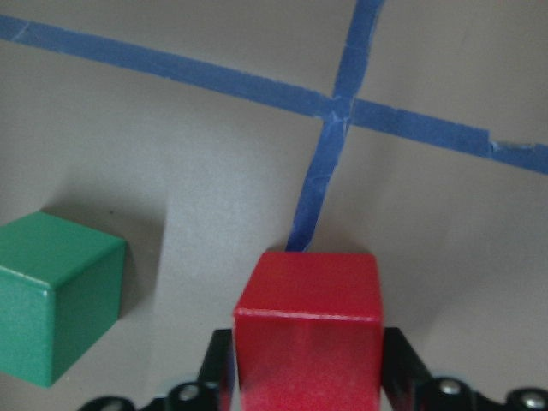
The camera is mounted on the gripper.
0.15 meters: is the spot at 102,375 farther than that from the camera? Yes
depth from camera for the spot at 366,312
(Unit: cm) Close to 12.3 centimeters.
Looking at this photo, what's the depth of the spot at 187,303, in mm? It's about 192 millimeters away.
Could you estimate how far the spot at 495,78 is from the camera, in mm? Approximately 138 millimeters.
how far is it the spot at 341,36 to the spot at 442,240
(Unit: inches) Roughly 3.4 inches in a straight line.
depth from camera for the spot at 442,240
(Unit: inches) About 6.3 inches.
